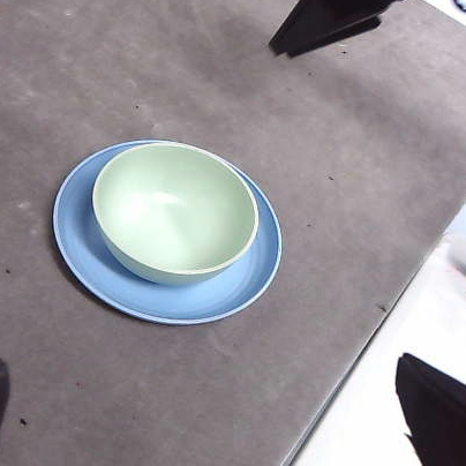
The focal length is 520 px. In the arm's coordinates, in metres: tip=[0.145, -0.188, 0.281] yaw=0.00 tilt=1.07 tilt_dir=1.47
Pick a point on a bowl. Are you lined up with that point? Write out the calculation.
Bowl: pixel (175, 209)
Where the gripper would land, going straight down: below the picture
Offset right in the picture: about 0.016 m
Offset up in the picture: about 0.287 m
Picture right, in the arm's axes = (cos(yaw), sin(yaw)) = (cos(0.00), sin(0.00)) = (1.000, 0.000)
Picture up, in the arm's axes = (-sin(yaw), cos(yaw)) = (0.000, 1.000)
Move = offset right * picture right + offset up * picture up = 0.016 * (1.000, 0.000) + 0.287 * (0.000, 1.000) = (0.016, 0.287) m
New position = tip + move = (0.145, -0.188) + (0.016, 0.287) = (0.161, 0.099) m
Length of the move = sqrt(0.016^2 + 0.287^2) = 0.287 m
Lined up (within 0.02 m)? 0.287 >= 0.02, so no
